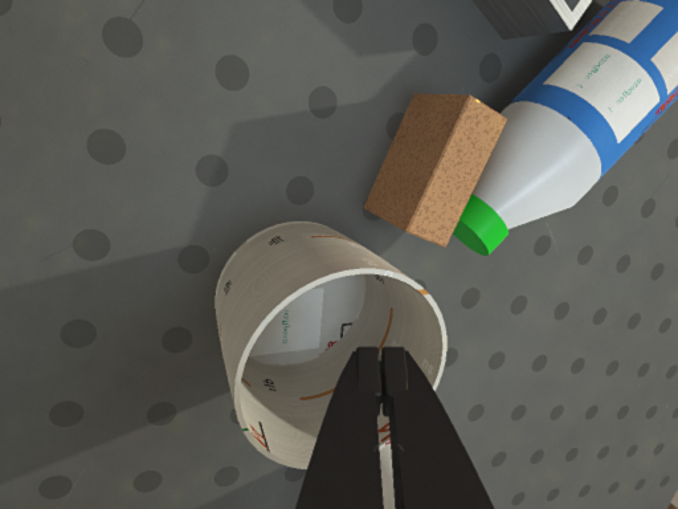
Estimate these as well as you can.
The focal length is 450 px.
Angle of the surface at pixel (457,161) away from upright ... 90°
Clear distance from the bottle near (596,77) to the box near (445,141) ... 0.5 centimetres
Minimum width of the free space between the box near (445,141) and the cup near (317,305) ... 1.4 centimetres
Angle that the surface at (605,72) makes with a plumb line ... 42°
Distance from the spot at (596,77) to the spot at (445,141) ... 7.3 centimetres
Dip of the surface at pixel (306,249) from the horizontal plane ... 88°
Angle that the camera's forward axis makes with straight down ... 29°
